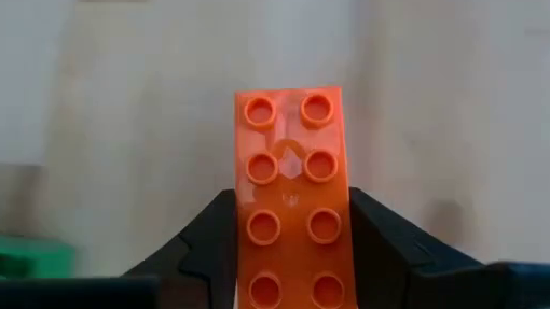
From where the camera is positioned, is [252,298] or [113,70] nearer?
[252,298]

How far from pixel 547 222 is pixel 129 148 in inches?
6.16

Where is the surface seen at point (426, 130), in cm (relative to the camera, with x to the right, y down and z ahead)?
(5.6, -0.9, 13.3)

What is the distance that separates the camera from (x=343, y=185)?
3.84 inches

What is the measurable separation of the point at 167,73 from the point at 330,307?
103 millimetres

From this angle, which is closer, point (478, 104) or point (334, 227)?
point (334, 227)

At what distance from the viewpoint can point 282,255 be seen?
0.094 m

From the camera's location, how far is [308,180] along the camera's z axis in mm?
98

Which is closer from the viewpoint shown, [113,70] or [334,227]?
[334,227]

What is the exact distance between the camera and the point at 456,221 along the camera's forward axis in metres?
0.130

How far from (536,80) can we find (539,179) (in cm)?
3.7

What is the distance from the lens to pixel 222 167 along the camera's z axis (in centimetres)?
13.4

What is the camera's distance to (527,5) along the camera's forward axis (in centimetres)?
13.6

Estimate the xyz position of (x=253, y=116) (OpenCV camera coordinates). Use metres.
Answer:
(-0.006, -0.011, 0.102)

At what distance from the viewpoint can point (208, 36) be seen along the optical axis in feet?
0.454

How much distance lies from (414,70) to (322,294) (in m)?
0.090

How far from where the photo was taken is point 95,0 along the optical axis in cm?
14.1

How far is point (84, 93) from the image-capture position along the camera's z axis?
0.452ft

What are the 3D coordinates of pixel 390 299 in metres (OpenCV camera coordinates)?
(0.022, 0.028, 0.069)

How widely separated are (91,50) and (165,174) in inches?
2.43

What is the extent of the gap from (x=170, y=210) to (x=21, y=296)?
10.0cm
